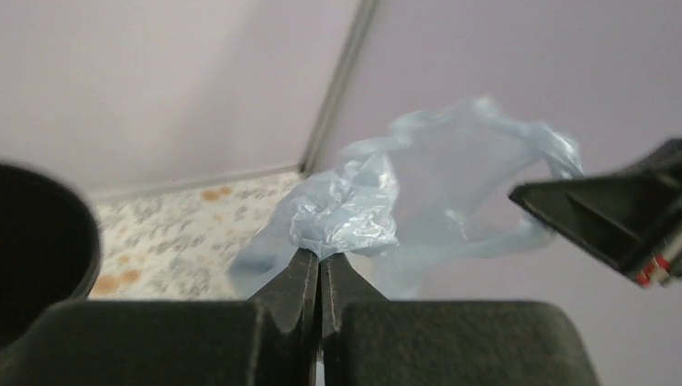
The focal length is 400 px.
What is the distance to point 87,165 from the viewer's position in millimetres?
671

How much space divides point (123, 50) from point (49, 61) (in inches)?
3.94

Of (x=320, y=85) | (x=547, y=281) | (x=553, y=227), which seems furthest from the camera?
(x=320, y=85)

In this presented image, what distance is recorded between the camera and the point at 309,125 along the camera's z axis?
38.84 inches

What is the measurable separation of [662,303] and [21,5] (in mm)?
960

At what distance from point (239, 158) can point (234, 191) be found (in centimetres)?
8.4

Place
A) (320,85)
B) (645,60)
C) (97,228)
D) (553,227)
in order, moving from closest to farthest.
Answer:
(553,227), (97,228), (645,60), (320,85)

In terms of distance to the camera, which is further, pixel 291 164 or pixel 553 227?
pixel 291 164

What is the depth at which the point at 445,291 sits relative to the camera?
84.2 centimetres

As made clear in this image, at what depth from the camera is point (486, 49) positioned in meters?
0.686

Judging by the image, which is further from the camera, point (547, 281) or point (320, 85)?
point (320, 85)

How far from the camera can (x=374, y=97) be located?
2.877 ft

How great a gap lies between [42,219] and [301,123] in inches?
25.31

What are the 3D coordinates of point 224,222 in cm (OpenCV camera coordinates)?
(-23.6, 5.9, 78.5)

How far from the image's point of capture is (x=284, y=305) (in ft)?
0.263

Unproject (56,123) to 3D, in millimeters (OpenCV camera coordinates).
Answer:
(-444, -109, 593)

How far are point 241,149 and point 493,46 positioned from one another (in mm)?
553

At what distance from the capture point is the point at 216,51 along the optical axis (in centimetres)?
69.3

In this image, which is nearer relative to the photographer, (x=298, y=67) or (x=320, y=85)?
(x=298, y=67)

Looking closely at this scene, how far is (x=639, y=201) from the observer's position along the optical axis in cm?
25.8

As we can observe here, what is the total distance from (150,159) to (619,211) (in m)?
0.740

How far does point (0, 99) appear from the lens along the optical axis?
52.7 cm

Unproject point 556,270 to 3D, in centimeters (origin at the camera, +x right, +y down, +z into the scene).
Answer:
(36.4, 13.0, 67.4)
